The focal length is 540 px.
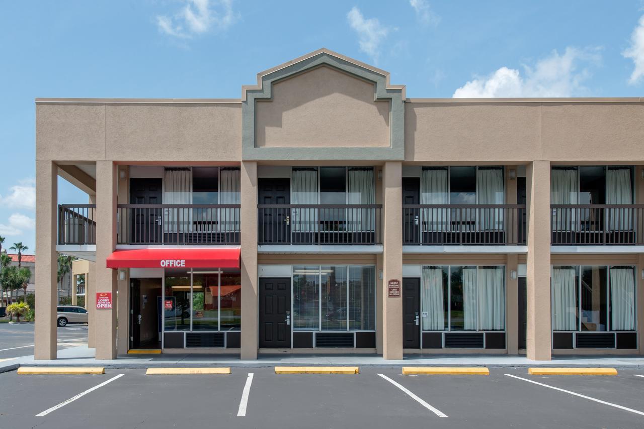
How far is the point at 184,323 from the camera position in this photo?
631 inches

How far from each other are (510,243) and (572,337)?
3.43 m

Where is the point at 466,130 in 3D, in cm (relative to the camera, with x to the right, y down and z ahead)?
(397, -232, 1489)

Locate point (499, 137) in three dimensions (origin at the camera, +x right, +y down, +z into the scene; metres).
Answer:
(4.89, -2.13, 14.89)

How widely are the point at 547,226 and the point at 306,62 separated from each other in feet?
26.4

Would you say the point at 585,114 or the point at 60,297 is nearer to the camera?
the point at 585,114

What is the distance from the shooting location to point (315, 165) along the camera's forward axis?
1550cm

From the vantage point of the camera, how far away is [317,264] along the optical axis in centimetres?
1617

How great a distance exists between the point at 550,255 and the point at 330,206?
6.22 m

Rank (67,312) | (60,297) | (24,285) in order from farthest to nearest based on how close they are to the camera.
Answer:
1. (60,297)
2. (24,285)
3. (67,312)

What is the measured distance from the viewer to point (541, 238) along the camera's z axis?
14797 mm

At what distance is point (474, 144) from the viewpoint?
14.9 m

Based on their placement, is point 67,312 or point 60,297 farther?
point 60,297

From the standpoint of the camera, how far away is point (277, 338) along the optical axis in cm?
1596

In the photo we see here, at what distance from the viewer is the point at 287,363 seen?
548 inches

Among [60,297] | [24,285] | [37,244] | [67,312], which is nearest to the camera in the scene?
[37,244]

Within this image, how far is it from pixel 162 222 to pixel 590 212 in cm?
1272

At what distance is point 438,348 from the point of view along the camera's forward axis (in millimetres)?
16031

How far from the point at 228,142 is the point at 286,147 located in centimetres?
160

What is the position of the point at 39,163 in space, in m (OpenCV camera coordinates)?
(-7.64, -1.40, 14.61)

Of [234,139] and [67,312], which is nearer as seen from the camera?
[234,139]

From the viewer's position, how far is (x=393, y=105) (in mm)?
14852

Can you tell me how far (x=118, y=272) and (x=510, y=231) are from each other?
11570 mm
